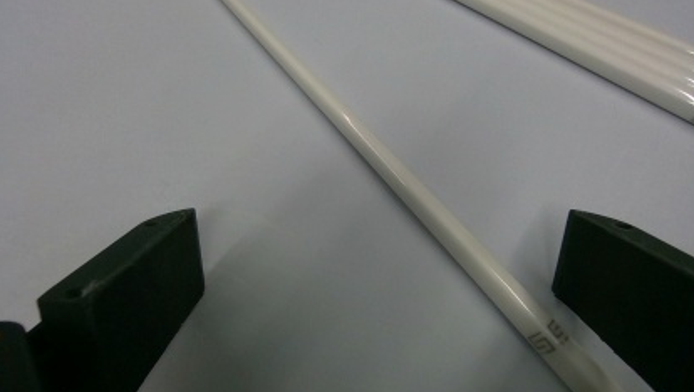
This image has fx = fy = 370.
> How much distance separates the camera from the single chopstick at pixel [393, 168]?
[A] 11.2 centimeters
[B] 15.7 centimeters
A
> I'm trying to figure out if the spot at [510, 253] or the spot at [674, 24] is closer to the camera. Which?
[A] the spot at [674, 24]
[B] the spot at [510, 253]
B
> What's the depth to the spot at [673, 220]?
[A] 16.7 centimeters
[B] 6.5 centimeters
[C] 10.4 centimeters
C
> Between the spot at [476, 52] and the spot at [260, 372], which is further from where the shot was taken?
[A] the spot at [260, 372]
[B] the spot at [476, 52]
B
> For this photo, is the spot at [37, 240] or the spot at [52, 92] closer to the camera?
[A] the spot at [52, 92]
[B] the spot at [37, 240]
B
